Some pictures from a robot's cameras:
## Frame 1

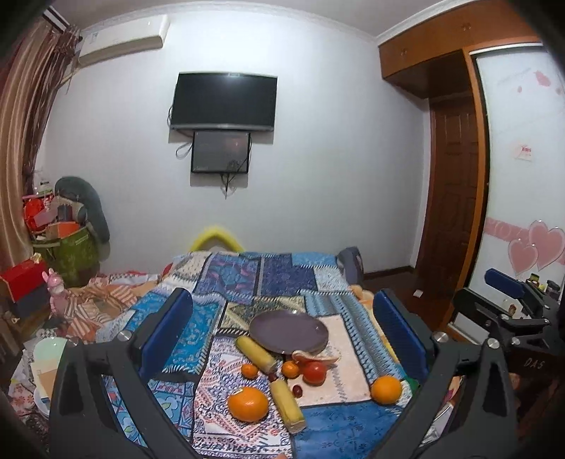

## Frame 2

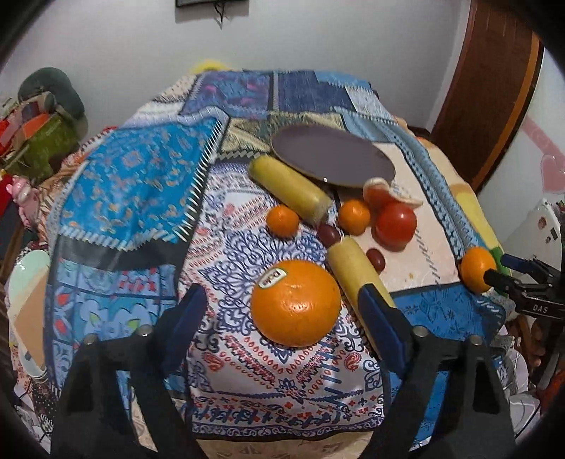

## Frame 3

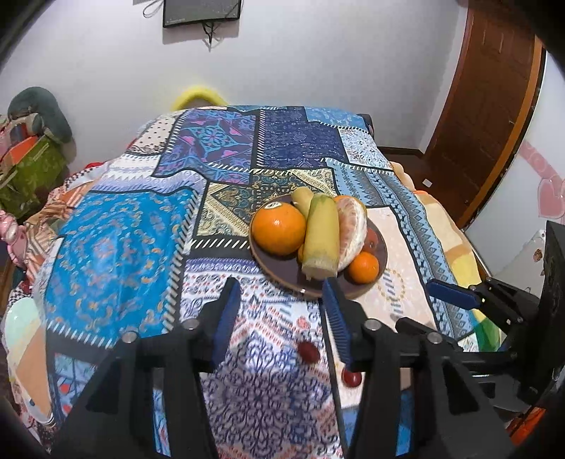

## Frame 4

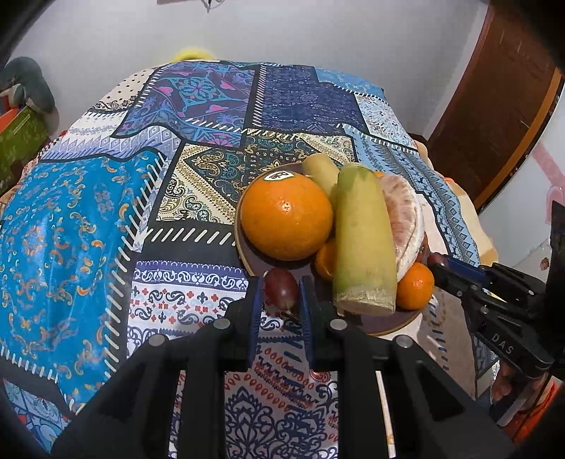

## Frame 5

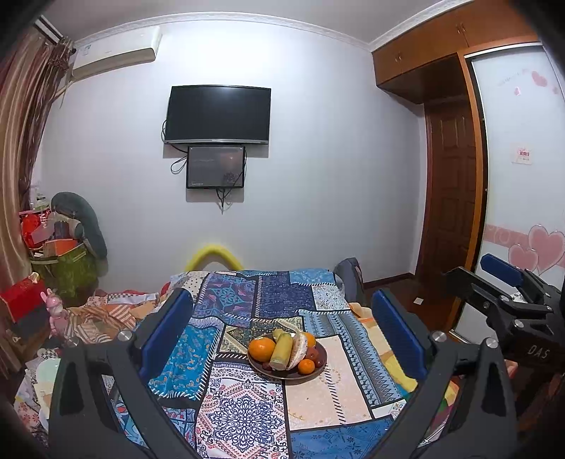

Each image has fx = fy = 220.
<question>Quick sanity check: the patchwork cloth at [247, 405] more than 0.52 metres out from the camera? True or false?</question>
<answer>false</answer>
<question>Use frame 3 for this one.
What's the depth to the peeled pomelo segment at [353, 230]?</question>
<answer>roughly 0.24 metres</answer>
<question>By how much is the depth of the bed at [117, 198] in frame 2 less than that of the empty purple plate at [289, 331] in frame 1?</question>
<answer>0.29 metres</answer>
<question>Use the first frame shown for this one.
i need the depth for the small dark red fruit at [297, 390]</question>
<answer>roughly 0.31 metres</answer>
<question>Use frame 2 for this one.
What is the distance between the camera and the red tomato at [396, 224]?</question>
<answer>roughly 0.20 metres</answer>
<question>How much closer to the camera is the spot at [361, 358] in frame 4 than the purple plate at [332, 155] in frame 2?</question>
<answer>0.27 metres</answer>
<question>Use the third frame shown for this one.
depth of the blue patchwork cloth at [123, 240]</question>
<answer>roughly 0.23 metres</answer>
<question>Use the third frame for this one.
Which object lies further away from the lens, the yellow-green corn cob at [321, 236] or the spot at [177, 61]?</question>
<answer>the spot at [177, 61]</answer>
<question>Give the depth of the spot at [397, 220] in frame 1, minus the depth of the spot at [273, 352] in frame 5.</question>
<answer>1.56 metres</answer>
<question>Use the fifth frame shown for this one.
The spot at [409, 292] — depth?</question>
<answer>roughly 1.90 metres</answer>
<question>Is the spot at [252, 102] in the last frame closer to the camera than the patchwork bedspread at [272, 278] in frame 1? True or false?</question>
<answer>false</answer>
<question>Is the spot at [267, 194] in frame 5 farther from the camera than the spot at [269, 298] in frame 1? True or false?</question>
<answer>true</answer>
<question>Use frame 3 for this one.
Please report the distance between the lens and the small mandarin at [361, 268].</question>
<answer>roughly 0.23 metres</answer>
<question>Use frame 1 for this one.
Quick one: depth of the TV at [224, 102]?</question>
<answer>roughly 1.27 metres</answer>
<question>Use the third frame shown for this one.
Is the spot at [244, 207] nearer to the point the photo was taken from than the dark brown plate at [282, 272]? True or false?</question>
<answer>false</answer>
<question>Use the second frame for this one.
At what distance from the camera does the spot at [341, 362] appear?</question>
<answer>roughly 0.14 metres</answer>
